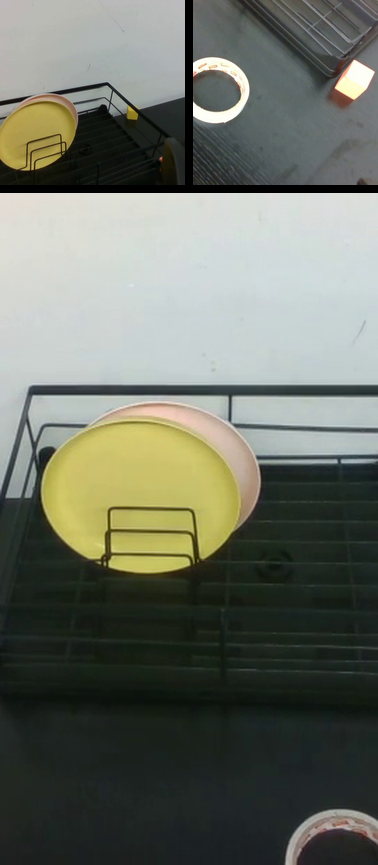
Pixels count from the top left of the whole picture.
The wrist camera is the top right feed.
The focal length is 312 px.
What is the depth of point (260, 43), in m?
0.491
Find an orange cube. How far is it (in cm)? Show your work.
Location: (353, 79)
Endpoints: (345, 96), (363, 65)
Size in the image = sqrt((363 - 345)**2 + (96 - 65)**2) = 36 px
Physical size ~ 5.2 cm
Depth = focal length * physical size / size in the image = 312 * 5.2 / 36 = 45.1 cm
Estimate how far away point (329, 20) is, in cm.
51.5
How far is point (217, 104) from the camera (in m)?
0.437
